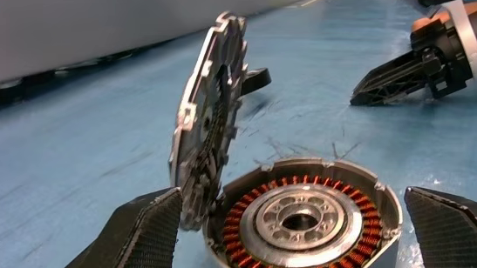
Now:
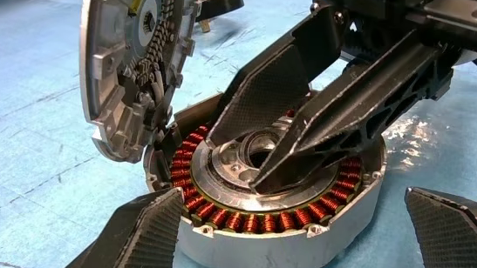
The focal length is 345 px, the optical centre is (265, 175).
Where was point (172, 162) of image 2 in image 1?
[223, 227]
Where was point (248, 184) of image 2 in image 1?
[287, 244]
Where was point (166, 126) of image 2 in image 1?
[217, 198]
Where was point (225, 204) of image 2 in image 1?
[270, 263]
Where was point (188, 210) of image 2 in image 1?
[240, 267]
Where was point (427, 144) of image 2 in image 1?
hidden
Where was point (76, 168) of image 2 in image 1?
hidden
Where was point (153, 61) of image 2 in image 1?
[208, 150]
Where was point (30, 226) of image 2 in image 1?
out of view
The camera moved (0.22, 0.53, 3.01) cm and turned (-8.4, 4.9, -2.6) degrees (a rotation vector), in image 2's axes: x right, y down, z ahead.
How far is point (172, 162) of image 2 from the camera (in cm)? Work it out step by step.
In image 1: (223, 227)
Lens distortion: small
Corrected for the turn = (223, 227) rotated by (8.4, -4.9, 2.6) degrees = (192, 174)
Parallax in x = 192 - 172 = 20 px
Pixels from centre = 192 - 265 = -73 px
Depth = (focal length · move right - pixels from centre · move ahead) / parallax = (345 · 0.22 - (-73) · 3.01) / 20 = (75.9 - (-219.73)) / 20 = 295.63 / 20 = 14.8 cm
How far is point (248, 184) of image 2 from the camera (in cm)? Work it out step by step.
In image 1: (287, 244)
Lens distortion: small
Corrected for the turn = (287, 244) rotated by (8.4, -4.9, 2.6) degrees = (255, 193)
Parallax in y = 193 - 184 = 9 px, too small to triangulate
Depth ≈ 12.2 cm
